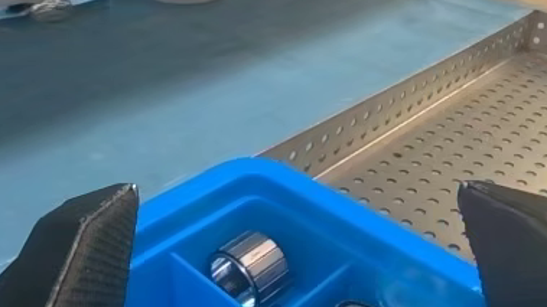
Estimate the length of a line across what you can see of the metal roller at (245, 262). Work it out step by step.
Physical size: about 3.2 cm
Edge pixels: (224, 245), (281, 293)
Size in pixels = sqrt((281 - 224)^2 + (293 - 245)^2) = 75 px
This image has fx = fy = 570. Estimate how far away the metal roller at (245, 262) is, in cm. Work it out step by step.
Depth = focal length * physical size / size in pixels = 570 * 3.2 / 75 = 24.3 cm
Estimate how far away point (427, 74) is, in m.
0.418
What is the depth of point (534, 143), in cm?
39.4
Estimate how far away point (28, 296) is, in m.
0.069
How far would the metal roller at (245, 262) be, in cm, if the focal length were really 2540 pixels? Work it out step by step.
Depth = focal length * physical size / size in pixels = 2540 * 3.2 / 75 = 108.4 cm
